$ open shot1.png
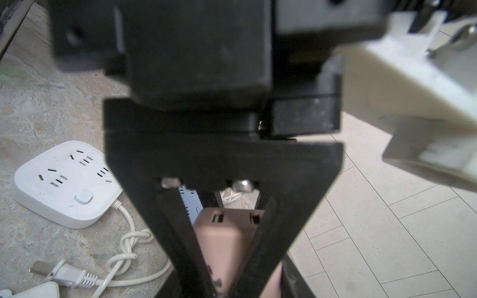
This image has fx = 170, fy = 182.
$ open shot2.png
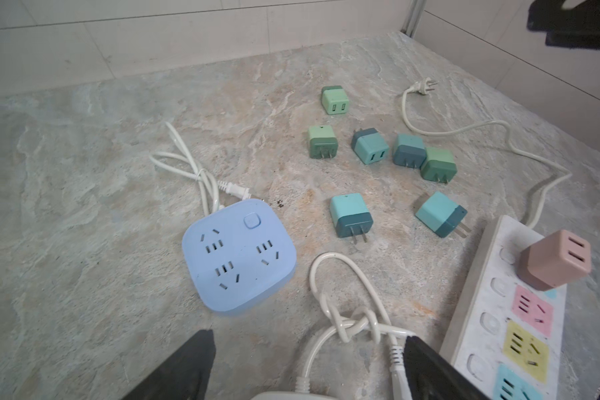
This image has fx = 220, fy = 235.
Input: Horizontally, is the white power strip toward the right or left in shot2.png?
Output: right
